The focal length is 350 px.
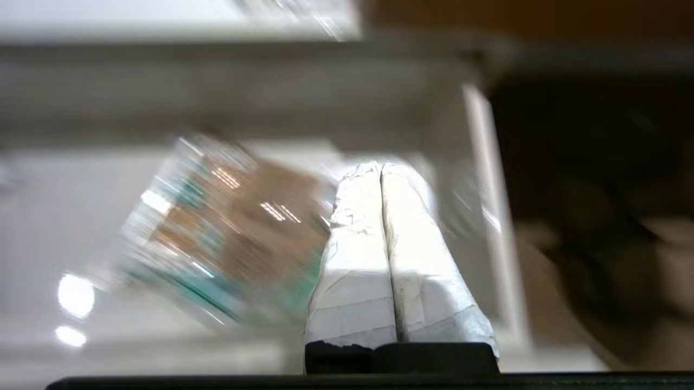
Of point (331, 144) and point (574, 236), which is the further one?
point (574, 236)

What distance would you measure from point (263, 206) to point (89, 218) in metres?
0.226

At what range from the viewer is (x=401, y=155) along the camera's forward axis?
0.467m

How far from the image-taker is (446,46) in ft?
1.074

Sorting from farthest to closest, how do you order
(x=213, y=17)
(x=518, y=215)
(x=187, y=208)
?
1. (x=518, y=215)
2. (x=187, y=208)
3. (x=213, y=17)

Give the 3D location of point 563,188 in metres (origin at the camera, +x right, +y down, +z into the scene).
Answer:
(0.564, -0.027, 0.912)

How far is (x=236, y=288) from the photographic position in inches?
14.03

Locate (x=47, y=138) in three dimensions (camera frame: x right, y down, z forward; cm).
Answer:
(-37.4, -7.5, 43.0)

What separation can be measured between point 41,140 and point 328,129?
1.170ft

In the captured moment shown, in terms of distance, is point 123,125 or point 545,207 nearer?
point 123,125

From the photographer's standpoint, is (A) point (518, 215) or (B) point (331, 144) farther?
(A) point (518, 215)

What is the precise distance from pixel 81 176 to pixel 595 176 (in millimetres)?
1099

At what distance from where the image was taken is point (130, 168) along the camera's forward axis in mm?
432

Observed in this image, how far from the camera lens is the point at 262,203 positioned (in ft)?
1.193

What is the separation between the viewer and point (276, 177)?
0.367 metres

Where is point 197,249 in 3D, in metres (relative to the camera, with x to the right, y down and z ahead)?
(-0.161, 0.055, 0.370)

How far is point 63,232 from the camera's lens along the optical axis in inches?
15.97

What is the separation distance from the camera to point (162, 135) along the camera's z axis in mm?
447

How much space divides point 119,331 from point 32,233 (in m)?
0.155

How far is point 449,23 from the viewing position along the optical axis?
0.998 feet

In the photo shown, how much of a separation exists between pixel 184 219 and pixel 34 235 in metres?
0.189

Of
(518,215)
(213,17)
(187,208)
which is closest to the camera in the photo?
(213,17)
